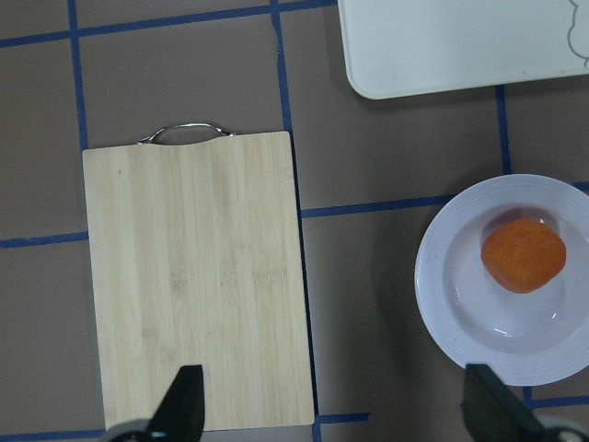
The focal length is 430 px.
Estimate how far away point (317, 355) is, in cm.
48.9
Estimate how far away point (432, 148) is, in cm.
48.1
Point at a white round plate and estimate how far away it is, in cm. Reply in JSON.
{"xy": [530, 336], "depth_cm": 46.5}
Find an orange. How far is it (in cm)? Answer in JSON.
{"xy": [522, 253], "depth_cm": 41.0}
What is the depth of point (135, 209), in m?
0.489
